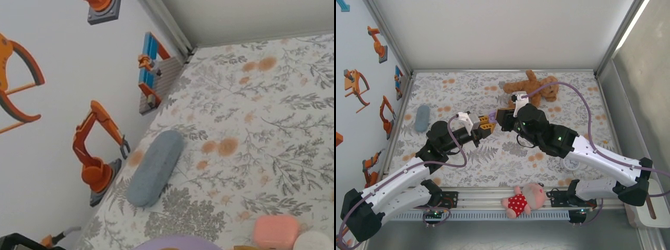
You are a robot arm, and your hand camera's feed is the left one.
[request] What's the real length of the coral case @ (275,232), longest dimension?
[reply] 6.1 centimeters
[request] Am I right that the coral case @ (275,232) is wider than 3 centimeters? True or false?
[reply] true
